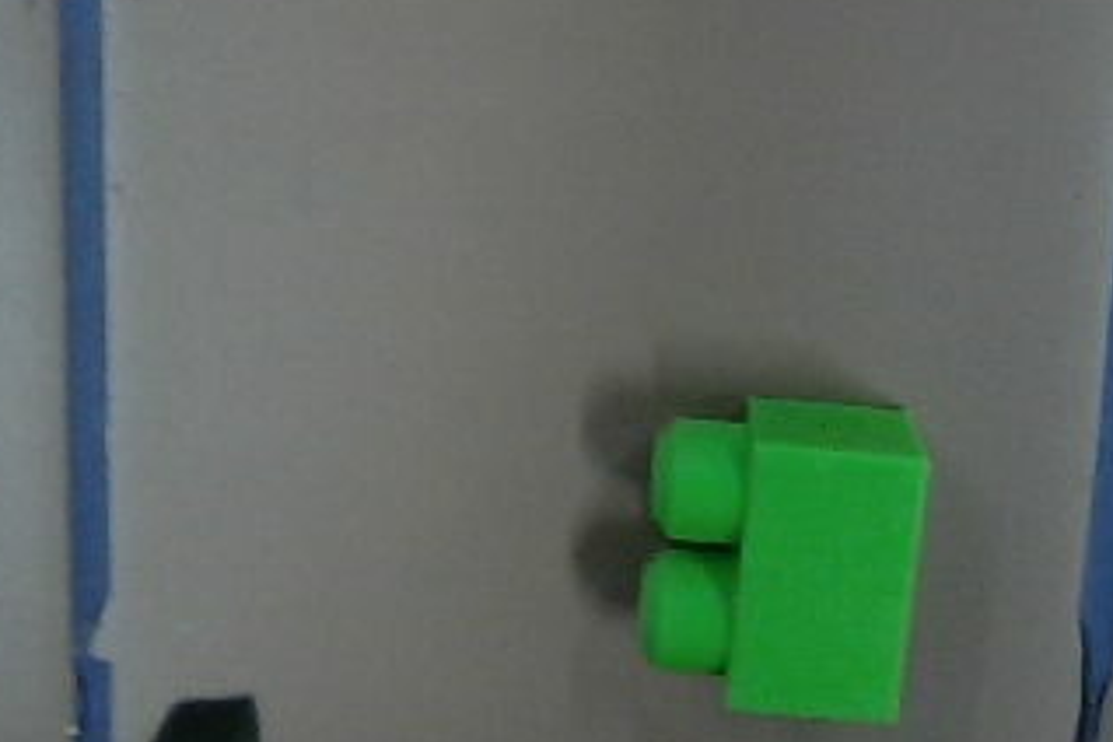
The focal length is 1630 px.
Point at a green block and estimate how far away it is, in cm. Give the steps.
Pixel: (796, 502)
Edge pixels: (765, 713), (798, 403)
Span in pixels = sqrt((798 - 765)**2 + (713 - 403)**2) = 312 px
True span ~ 6.7 cm
Depth = focal length * true span / span in pixels = 1630 * 6.7 / 312 = 35.0 cm
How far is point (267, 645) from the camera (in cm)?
39.3
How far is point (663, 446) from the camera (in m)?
0.364
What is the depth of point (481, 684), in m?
0.394
